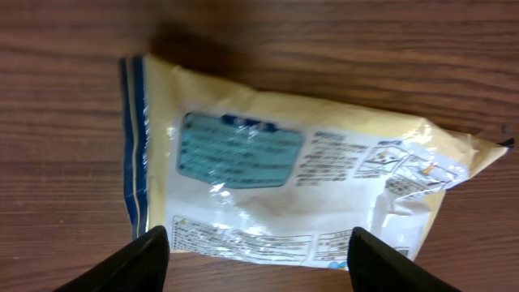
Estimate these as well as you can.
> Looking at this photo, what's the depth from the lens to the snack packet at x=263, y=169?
0.159 meters
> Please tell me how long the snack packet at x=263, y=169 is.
0.226 meters
